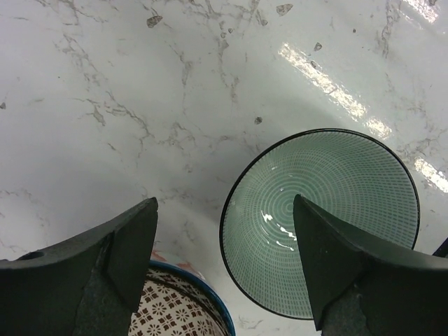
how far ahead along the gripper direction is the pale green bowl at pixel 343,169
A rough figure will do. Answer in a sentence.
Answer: I'd say 29 mm.
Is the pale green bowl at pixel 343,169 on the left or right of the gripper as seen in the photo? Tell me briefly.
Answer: right
